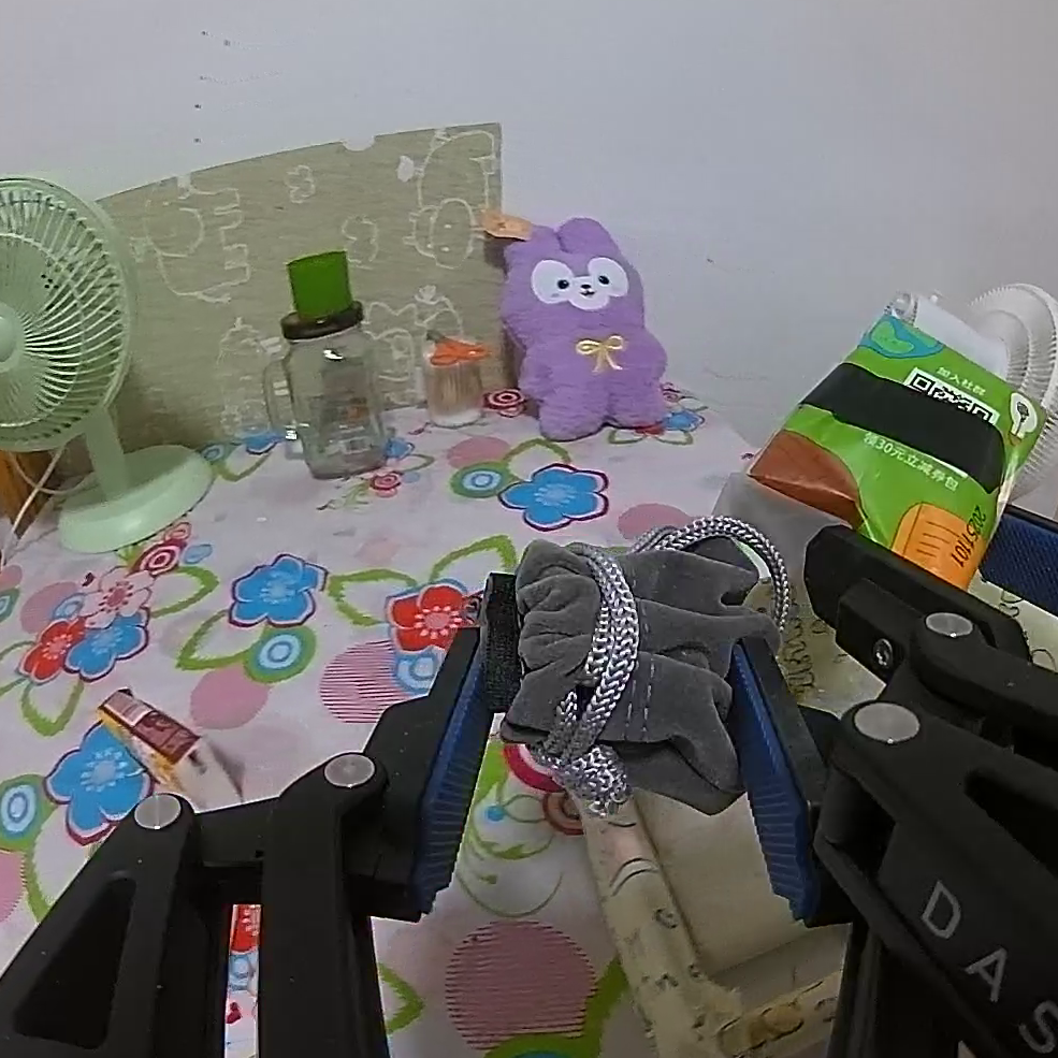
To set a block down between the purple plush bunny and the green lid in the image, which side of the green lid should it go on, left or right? Right.
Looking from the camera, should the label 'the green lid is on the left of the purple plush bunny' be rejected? No.
